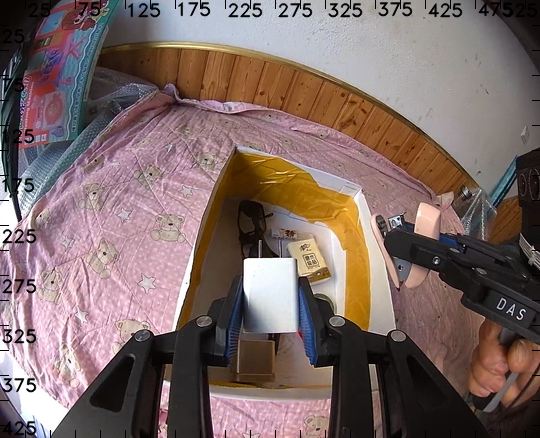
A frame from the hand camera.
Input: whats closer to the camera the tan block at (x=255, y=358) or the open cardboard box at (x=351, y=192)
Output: tan block
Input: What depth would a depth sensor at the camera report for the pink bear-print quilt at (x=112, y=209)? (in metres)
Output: 0.289
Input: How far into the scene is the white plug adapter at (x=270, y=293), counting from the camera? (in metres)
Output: 0.106
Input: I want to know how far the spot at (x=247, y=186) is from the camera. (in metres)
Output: 0.348
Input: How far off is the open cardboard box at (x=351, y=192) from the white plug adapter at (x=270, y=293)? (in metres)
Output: 0.285
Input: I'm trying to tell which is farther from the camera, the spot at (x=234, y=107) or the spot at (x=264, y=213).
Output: spot at (x=234, y=107)
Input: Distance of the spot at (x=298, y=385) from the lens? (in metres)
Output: 0.223
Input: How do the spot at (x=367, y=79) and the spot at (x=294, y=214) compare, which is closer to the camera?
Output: spot at (x=294, y=214)
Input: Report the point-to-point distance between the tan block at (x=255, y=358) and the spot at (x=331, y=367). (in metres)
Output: 0.135
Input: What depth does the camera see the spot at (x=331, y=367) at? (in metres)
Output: 0.248
